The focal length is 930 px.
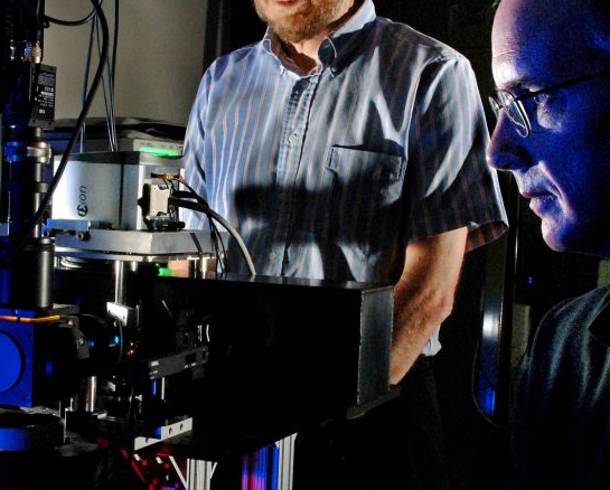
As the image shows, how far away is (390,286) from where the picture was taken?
1.44 meters

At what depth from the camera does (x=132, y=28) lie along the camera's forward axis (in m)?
3.18

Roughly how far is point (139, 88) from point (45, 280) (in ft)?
7.42

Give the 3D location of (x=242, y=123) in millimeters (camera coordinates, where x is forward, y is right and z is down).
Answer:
(2100, -141, -273)

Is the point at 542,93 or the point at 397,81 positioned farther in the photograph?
the point at 397,81

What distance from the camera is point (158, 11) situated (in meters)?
3.33

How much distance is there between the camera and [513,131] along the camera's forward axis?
1002mm

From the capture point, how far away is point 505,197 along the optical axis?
331cm

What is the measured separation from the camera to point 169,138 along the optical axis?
237 centimetres

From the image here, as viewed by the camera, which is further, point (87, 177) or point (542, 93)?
point (87, 177)

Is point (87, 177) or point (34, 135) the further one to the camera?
point (87, 177)

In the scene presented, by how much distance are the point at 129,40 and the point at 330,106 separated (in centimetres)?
138

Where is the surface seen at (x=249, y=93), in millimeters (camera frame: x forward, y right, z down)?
(2131, -127, -345)

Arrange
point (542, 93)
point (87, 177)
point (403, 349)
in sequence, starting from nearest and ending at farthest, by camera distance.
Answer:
1. point (542, 93)
2. point (87, 177)
3. point (403, 349)

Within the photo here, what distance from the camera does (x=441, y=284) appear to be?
1913 millimetres

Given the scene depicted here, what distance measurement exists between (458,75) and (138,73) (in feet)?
5.04

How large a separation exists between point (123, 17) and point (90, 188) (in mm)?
1791

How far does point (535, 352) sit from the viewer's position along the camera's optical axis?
3.69 ft

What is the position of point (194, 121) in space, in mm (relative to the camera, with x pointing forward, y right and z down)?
(2236, -265, -296)

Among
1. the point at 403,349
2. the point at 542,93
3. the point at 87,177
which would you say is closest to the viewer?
the point at 542,93

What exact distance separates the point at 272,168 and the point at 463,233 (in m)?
0.43

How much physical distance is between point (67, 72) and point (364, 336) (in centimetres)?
185

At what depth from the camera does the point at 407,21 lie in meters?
4.61
